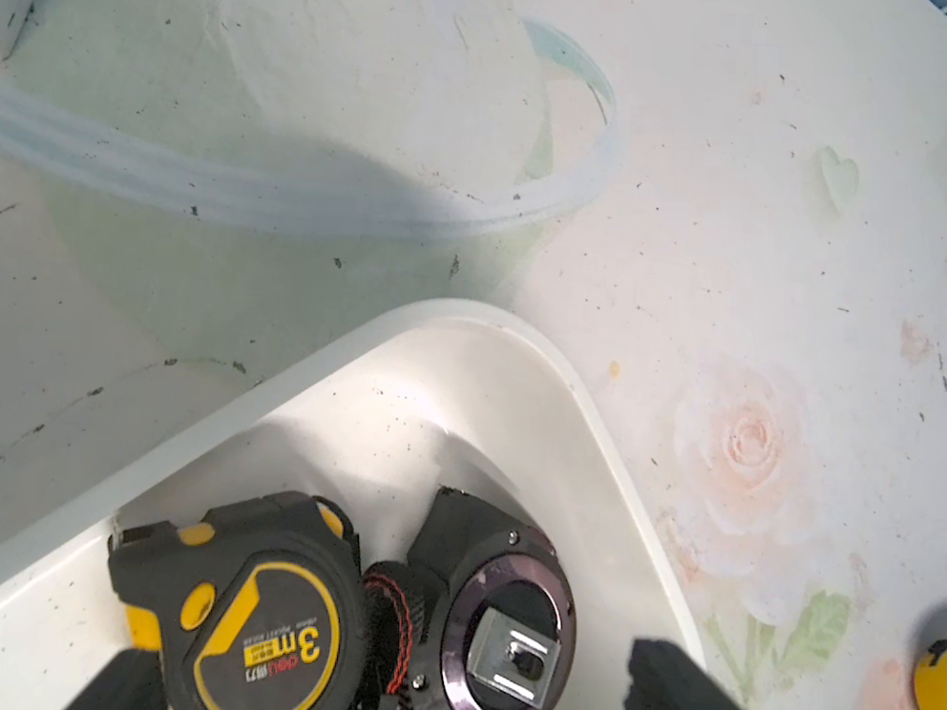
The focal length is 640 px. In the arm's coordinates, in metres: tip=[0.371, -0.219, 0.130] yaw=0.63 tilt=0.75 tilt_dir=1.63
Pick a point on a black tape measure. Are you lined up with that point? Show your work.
Black tape measure: pixel (240, 590)
Spot straight below the gripper: (252, 538)
Offset right in the picture: about -0.003 m
Offset up in the picture: about -0.011 m
Picture right, in the arm's axes = (cos(yaw), sin(yaw)) = (cos(0.63), sin(0.63)) = (0.808, 0.589)
Picture up, in the arm's axes = (-sin(yaw), cos(yaw)) = (-0.589, 0.808)
Move = offset right * picture right + offset up * picture up = -0.003 * (0.808, 0.589) + (-0.011) * (-0.589, 0.808) = (0.004, -0.011) m
Goal = tip + move = (0.371, -0.219) + (0.004, -0.011) = (0.375, -0.230) m
Length of the move = sqrt(0.004^2 + (-0.011)^2) = 0.012 m
Lined up (within 0.02 m)? 0.012 < 0.02, so yes
